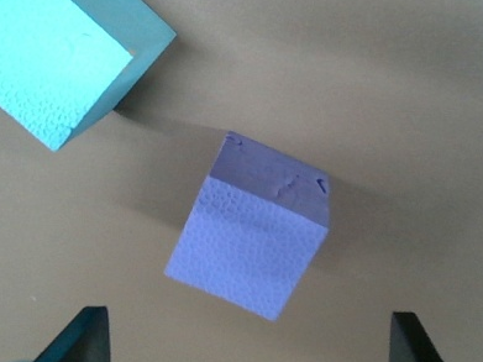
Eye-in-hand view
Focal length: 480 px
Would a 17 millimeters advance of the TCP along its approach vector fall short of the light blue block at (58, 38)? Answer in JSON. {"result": true}
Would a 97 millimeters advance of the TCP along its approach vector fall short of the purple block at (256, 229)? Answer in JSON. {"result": false}
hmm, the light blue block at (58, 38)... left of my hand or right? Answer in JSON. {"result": "left"}
